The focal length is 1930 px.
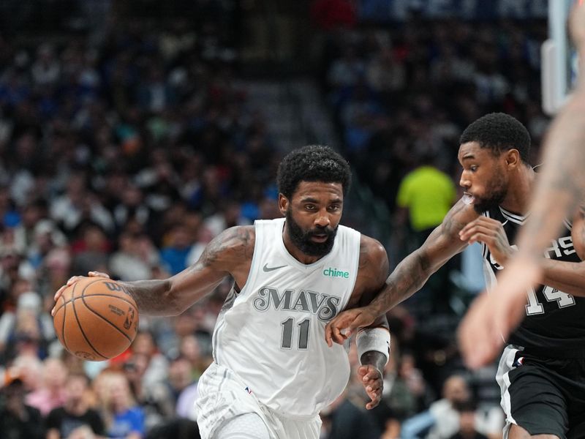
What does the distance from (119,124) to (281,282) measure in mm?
21090

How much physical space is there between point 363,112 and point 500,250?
25.5 m

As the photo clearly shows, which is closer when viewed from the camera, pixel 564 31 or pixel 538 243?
pixel 538 243

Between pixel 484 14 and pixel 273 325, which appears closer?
pixel 273 325

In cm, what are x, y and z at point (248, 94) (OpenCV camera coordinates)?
(-84, -242, 3734)

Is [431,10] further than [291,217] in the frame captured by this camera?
Yes

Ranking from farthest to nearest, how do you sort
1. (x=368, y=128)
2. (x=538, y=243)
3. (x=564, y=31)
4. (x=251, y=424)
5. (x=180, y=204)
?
1. (x=368, y=128)
2. (x=180, y=204)
3. (x=564, y=31)
4. (x=251, y=424)
5. (x=538, y=243)

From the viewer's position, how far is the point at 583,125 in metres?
5.45

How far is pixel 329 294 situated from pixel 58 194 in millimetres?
17332

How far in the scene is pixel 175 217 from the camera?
85.6ft

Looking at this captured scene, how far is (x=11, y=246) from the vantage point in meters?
23.2

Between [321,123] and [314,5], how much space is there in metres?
4.07

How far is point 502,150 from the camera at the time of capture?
10.2m

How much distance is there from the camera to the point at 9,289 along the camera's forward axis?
22172 millimetres

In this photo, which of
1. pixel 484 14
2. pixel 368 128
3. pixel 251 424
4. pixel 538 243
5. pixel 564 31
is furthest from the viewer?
pixel 484 14

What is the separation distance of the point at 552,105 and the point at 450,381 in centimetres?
405

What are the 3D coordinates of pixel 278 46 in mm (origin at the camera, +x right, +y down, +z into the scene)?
(-284, -3624, 40375)

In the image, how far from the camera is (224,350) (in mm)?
11008

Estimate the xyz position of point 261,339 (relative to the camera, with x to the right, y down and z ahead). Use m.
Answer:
(-0.17, 0.67, 10.77)

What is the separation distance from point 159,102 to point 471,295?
10.6 metres

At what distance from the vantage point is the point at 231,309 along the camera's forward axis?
10953 mm

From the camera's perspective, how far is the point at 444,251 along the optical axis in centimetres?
1080

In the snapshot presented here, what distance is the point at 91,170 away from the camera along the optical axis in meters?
28.2
